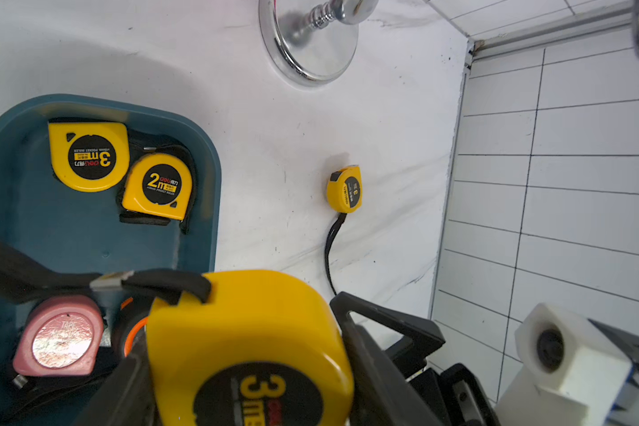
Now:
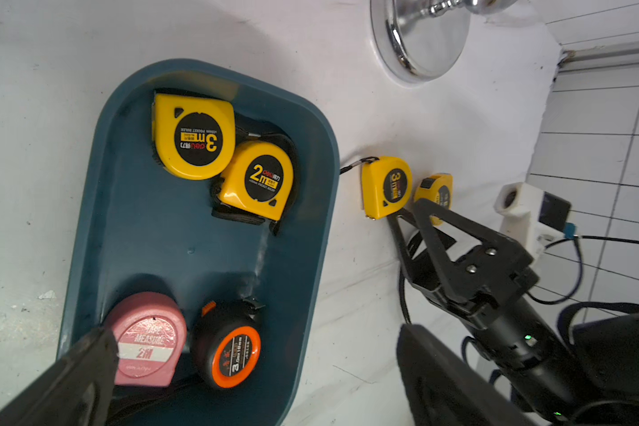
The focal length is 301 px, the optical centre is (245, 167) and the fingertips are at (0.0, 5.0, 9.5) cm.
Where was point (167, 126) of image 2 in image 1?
[60, 149]
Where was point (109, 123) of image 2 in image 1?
out of view
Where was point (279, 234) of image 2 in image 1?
[187, 232]
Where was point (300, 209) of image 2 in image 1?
[199, 208]
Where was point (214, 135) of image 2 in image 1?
[107, 152]
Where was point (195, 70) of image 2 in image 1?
[67, 102]
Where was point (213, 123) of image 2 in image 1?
[105, 142]
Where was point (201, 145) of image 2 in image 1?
[95, 162]
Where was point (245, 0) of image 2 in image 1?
[134, 35]
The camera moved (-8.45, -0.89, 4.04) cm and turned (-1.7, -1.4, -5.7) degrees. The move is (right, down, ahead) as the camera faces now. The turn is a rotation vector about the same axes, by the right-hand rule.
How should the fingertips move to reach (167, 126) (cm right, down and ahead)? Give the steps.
Same point in image 1: (60, 149)
Lens distortion: small
With the camera's turn undone = (60, 149) rotated by (1.7, 1.4, 5.7) degrees = (73, 123)
Shift in x = 73 - 167 = -94 px
Pixels from centre = 73 - 245 = -172 px
Depth = (focal length * move right - pixels from centre * move ahead) / shift = (301 * (-8.45) - (-172) * 4.04) / (-94) = (-2543.45 - (-694.88)) / (-94) = -1848.57 / (-94) = 19.7 cm
Right of the camera ≈ -5.1 cm
Down from the camera ≈ -2.5 cm
From the fingertips = (right, down, depth) - fingertips = (-5.1, -2.5, 19.7) - (0.0, 5.0, 9.5) = (-5.1, -7.5, 10.2) cm
If I closed now, would that point be between the fingertips? no
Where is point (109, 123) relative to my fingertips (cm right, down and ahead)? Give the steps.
Same point in image 1: out of view, so can't triangulate
Estimated depth ≈ 14.8 cm
Right of the camera ≈ -6.7 cm
Down from the camera ≈ -2.0 cm
From the fingertips = (right, down, depth) - fingertips = (-6.7, -2.0, 14.8) - (0.0, 5.0, 9.5) = (-6.7, -7.0, 5.3) cm
If I closed now, would that point be between the fingertips? no
